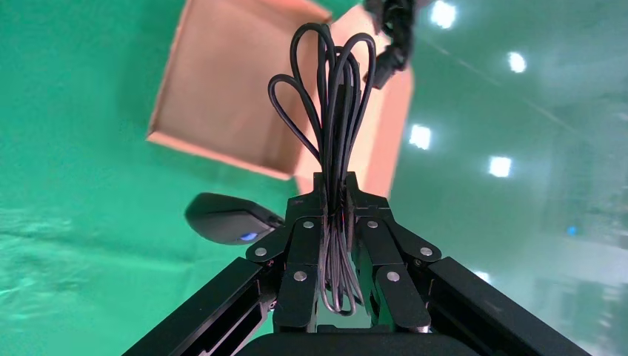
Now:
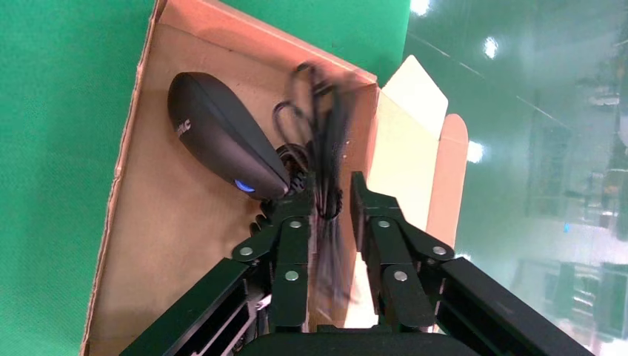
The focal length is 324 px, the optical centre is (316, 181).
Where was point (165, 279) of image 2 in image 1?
[190, 114]
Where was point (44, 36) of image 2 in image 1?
out of view
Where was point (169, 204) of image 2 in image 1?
[195, 71]
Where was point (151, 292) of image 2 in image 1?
[182, 119]
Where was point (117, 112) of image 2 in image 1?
[171, 15]
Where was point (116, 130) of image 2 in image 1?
[170, 25]
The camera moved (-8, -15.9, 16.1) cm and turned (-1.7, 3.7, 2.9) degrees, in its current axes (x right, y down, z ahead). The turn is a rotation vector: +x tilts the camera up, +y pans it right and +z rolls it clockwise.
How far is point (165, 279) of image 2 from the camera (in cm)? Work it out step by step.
Match in image 1: (190, 114)
Lens distortion: small
With the camera's turn undone = (190, 114) rotated by (1.7, -3.7, -2.9) degrees = (161, 109)
Parallax in y = 109 − 279 = -170 px
Pixels from centre = 109 − 181 = -72 px
Depth = (focal length × move down − pixels from centre × move ahead) ÷ parallax = (324 × (-15.9) − (-72) × 16.1) ÷ (-170) = (-5151.6 − (-1159.2)) ÷ (-170) = -3992.4 ÷ (-170) = 23.5 cm
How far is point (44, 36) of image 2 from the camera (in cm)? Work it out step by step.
Match in image 1: out of view, so can't triangulate
Depth by eye ≈ 19.2 cm
